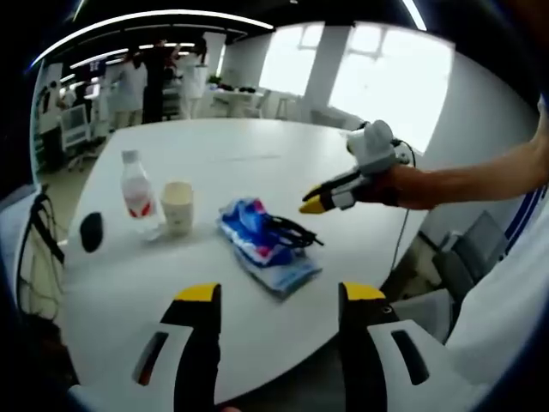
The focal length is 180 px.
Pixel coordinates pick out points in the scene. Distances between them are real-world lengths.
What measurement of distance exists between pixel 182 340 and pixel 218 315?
3.5 centimetres

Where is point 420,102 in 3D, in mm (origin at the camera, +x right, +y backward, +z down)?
(1879, -1592, -1384)

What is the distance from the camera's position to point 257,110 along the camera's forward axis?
8.984ft

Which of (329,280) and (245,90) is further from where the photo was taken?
(245,90)

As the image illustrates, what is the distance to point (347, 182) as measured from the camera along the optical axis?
1.029ft

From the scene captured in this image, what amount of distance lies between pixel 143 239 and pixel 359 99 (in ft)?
9.983

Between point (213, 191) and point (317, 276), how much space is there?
0.319m

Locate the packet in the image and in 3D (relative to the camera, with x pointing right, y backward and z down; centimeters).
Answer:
(262, 245), at (-3.3, -32.0, 7.0)

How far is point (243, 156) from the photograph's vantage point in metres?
0.642

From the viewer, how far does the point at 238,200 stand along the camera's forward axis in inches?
13.84

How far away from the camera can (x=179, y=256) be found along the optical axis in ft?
0.912

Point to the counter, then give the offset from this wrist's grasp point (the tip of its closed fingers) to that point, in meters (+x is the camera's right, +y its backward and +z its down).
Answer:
(257, 154), offset (-0.085, -0.554, -0.246)

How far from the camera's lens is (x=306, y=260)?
0.336 metres

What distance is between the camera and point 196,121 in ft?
3.007

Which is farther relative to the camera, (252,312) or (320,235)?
(320,235)

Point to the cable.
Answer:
(292, 230)

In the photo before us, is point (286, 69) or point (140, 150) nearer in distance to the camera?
point (140, 150)

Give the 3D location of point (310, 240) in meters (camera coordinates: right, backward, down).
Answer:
(0.056, -0.329, 0.064)

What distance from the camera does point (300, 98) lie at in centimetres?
314.5

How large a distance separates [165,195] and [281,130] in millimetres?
923
